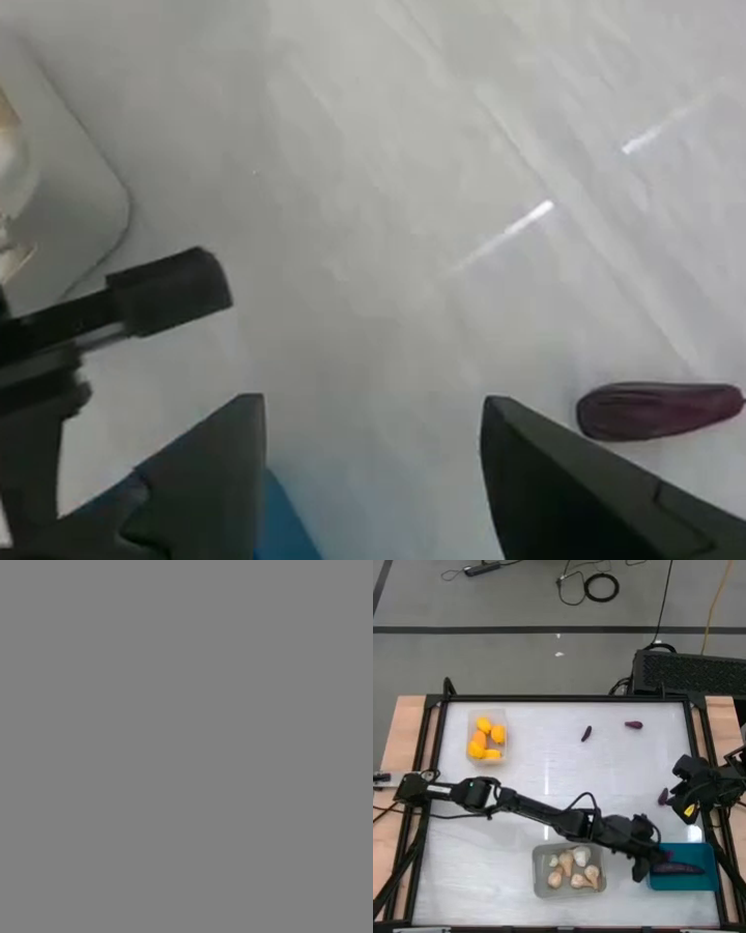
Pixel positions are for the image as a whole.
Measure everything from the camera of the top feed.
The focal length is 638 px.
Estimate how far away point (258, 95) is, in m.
0.338
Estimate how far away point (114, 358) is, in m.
0.352
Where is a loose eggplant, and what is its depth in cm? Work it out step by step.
Pixel: (660, 411)
Edges: (661, 383), (661, 437)
Span in pixels = 437 - 383 = 54 px
True span ≈ 2.2 cm
Distance = focal length * true span / span in pixels = 638 * 2.2 / 54 = 26.0 cm
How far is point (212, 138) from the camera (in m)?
0.345
